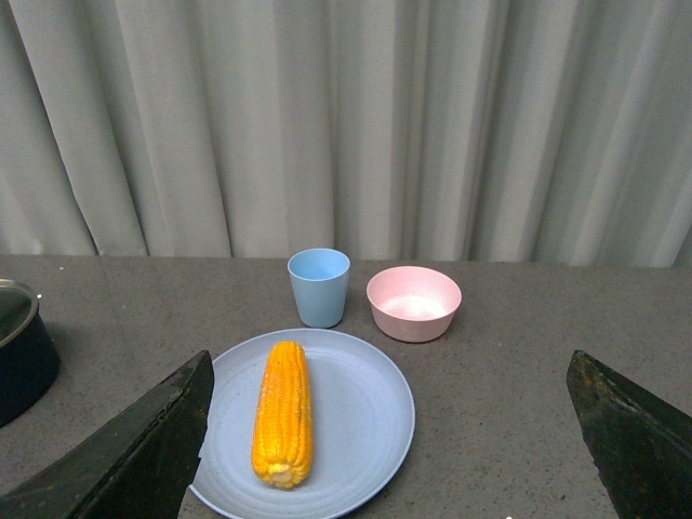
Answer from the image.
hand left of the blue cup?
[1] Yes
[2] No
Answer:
2
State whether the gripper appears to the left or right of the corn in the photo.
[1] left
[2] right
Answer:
2
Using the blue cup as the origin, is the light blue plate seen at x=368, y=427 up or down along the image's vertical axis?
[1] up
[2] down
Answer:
2
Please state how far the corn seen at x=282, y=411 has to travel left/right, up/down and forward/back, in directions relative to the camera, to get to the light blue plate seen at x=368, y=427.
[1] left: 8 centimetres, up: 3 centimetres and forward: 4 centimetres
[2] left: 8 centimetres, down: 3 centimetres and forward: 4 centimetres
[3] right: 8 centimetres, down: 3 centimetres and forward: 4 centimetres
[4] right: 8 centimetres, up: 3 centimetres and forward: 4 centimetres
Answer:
3
